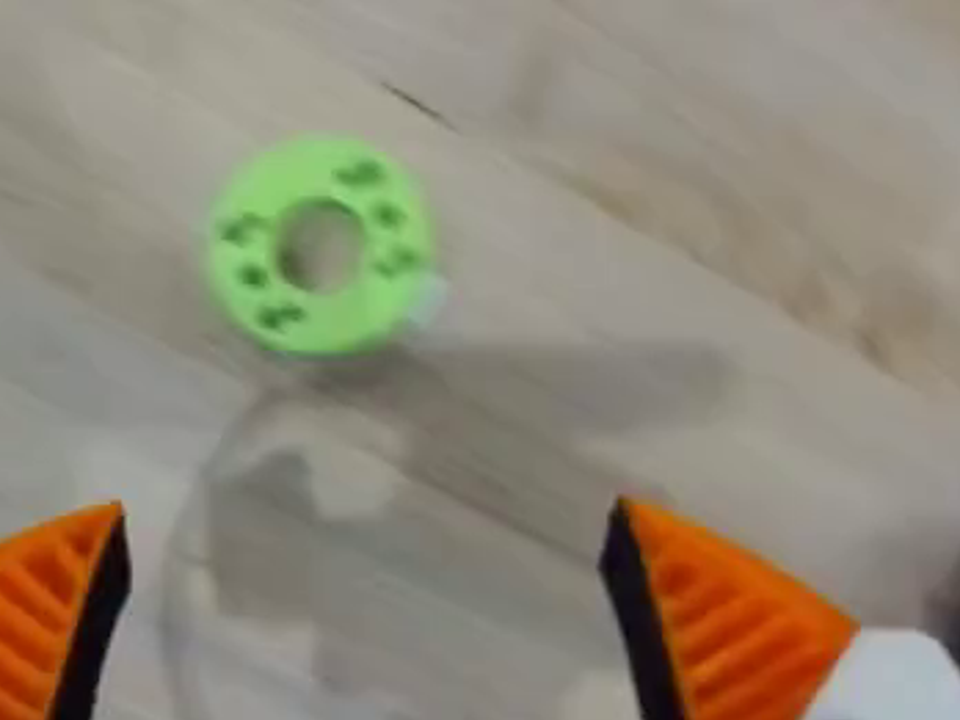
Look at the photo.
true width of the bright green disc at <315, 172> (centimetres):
8.8
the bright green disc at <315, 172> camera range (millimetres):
399
